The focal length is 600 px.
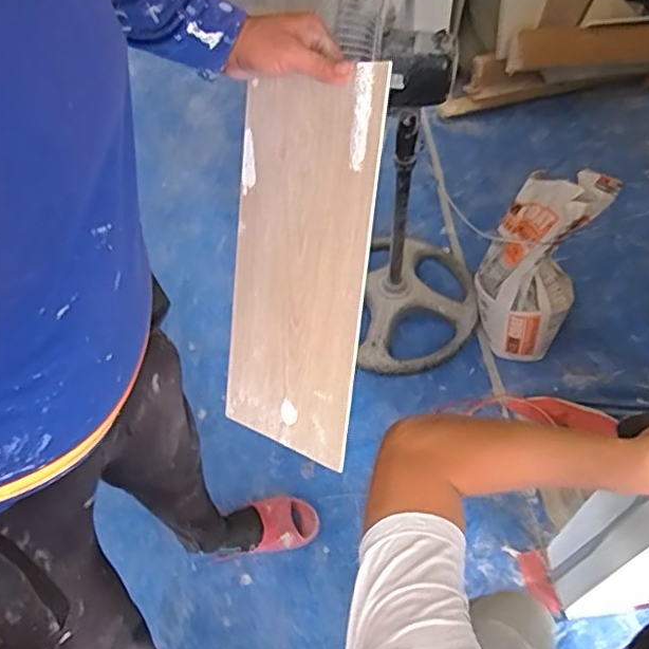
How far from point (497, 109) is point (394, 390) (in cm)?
128.9

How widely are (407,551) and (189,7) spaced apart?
1.724 feet

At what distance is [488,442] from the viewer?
61.6cm

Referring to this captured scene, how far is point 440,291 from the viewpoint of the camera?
5.742 feet

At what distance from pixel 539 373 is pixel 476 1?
1.425 meters

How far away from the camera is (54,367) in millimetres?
351

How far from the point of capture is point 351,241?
576mm

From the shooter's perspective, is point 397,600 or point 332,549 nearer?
point 397,600

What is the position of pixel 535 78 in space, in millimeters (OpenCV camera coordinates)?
(788, -918, 2240)

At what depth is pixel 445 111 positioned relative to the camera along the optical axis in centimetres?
224.8

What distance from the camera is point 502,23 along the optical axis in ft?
6.787

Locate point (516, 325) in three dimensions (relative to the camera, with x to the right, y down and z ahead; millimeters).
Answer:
(483, 1, 1510)

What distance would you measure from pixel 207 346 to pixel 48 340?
1329mm

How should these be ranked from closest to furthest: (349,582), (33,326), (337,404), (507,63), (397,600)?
(33,326), (397,600), (337,404), (349,582), (507,63)

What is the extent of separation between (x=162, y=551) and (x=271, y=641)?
0.309 m

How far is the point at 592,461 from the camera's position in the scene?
608 mm

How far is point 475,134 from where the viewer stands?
222.0 cm

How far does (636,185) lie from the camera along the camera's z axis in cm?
199.9

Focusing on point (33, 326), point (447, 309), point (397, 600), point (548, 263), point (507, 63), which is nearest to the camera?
point (33, 326)

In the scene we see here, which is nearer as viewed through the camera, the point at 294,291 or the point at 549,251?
the point at 294,291

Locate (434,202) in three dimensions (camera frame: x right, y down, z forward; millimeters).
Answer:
(367, -405, 1992)

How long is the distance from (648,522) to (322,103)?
734 millimetres

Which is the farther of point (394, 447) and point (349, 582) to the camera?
point (349, 582)
